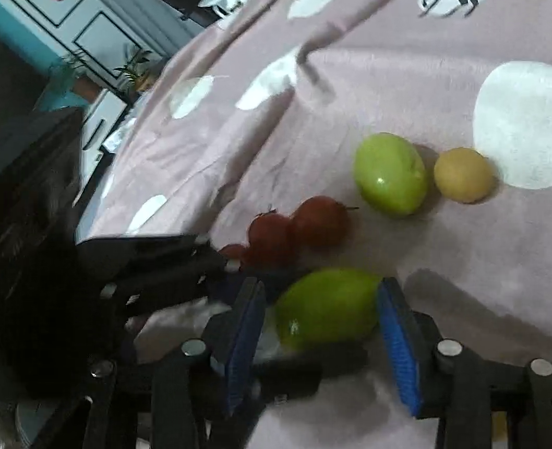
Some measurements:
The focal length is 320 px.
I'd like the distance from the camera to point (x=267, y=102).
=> That's 0.218 m.
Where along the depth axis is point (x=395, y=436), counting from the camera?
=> Approximately 0.106 m.
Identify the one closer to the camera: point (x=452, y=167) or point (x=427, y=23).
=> Point (x=452, y=167) is closest.
